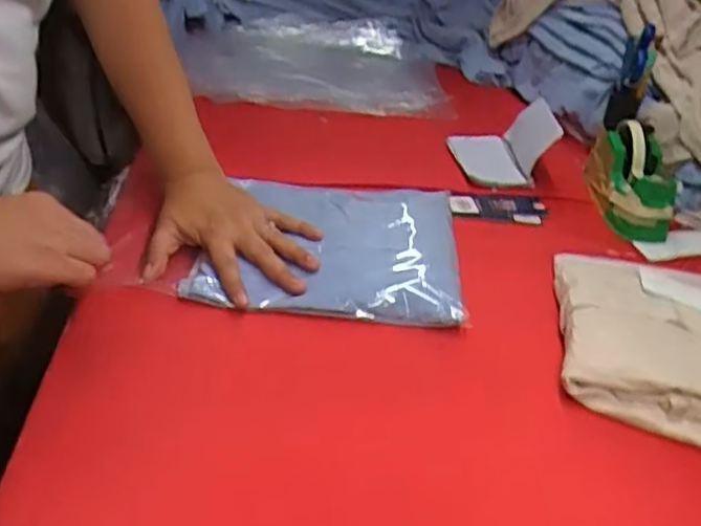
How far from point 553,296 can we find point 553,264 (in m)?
0.073

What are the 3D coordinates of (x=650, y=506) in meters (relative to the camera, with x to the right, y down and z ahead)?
(0.214, 0.174, 0.498)

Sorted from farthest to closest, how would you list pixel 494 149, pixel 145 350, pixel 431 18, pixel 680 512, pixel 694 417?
pixel 431 18
pixel 494 149
pixel 145 350
pixel 694 417
pixel 680 512

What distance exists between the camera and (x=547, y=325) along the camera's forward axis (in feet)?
2.065

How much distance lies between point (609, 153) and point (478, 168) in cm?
19.8

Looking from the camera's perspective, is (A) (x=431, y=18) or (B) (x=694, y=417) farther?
(A) (x=431, y=18)

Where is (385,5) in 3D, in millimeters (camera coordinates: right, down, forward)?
(67, -501, 1357)

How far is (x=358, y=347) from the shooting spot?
0.636 metres

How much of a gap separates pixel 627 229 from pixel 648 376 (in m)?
0.294

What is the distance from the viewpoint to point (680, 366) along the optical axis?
1.908 ft

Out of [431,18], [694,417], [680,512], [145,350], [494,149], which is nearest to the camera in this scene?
[680,512]

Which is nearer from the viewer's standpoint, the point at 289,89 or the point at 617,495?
the point at 617,495

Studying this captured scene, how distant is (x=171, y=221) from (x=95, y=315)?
0.122m

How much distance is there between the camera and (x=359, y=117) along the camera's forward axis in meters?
1.063

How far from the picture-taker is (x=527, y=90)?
112.3cm

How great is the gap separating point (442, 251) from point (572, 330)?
13.8cm

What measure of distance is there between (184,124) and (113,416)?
287mm

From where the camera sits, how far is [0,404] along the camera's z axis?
957 mm

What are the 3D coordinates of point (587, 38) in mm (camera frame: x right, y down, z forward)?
(366, -348, 1079)

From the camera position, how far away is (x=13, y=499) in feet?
1.995

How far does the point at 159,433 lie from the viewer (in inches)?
24.78

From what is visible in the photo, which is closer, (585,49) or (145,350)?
(145,350)

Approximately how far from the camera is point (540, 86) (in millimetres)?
1123
